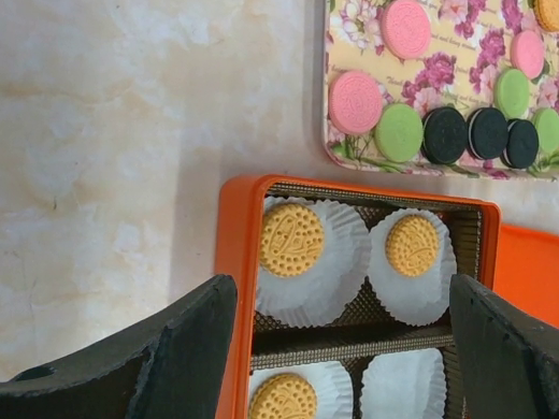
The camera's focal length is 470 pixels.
If this photo were mirrored left to right, would the part of the floral board seen at x=442, y=73 end up on the left half?
(a) no (b) yes
b
If this photo were printed and then turned round through a half circle, which side would the floral board seen at x=442, y=73 be on, right or left?
(a) left (b) right
a
